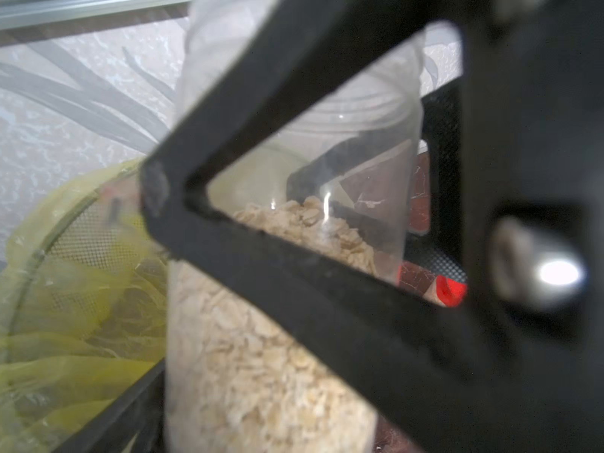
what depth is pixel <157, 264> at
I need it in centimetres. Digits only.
31.6
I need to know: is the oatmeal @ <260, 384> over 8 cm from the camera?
nope
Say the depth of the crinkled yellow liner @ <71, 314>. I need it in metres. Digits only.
0.212
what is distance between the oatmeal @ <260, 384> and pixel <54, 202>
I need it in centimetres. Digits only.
26.6
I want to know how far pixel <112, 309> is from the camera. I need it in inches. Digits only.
10.0
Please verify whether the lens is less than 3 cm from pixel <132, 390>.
nope
